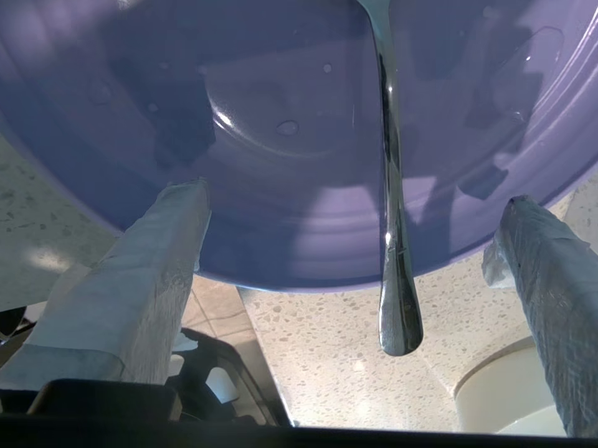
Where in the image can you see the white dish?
(504, 398)

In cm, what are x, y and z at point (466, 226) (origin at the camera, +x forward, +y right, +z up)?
(15.4, 6.6, -0.1)

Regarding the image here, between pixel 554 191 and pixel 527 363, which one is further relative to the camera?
pixel 527 363

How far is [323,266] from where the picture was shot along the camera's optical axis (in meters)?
0.16

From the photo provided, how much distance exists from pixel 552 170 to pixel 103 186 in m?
0.15

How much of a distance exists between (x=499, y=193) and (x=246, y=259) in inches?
3.90

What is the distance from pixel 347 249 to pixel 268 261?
0.103 feet

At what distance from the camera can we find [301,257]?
0.15 m

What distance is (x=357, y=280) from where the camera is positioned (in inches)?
6.10

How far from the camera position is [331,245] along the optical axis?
0.16 meters

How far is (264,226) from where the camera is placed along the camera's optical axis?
15.2 centimetres

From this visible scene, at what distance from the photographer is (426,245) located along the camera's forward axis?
156 millimetres

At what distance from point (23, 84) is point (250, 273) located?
0.09 metres

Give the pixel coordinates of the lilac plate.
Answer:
(291, 124)

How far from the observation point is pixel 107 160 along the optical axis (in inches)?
4.77

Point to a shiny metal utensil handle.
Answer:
(399, 310)

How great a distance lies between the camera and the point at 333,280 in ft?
0.51

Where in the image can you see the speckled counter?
[322,348]

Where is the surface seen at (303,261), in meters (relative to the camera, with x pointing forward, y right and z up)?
(0.155, 0.002, -0.014)

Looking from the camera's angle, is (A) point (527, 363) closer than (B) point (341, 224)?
No
